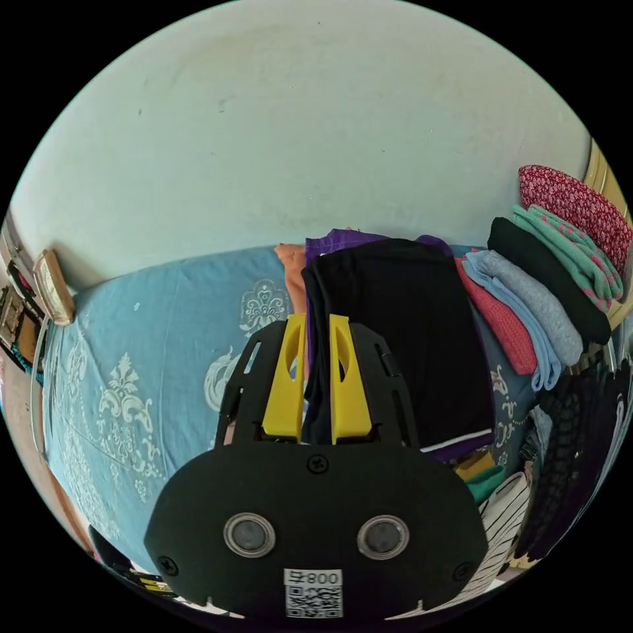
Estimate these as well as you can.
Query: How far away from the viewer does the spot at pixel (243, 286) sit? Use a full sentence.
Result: The distance from the camera to the spot at pixel (243, 286) is 41 centimeters.
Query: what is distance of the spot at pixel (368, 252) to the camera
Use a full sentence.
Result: The camera is separated from the spot at pixel (368, 252) by 35 centimeters.
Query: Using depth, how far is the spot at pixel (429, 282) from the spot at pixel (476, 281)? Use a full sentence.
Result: A string stretched from the spot at pixel (429, 282) to the spot at pixel (476, 281) would measure 21 centimeters.
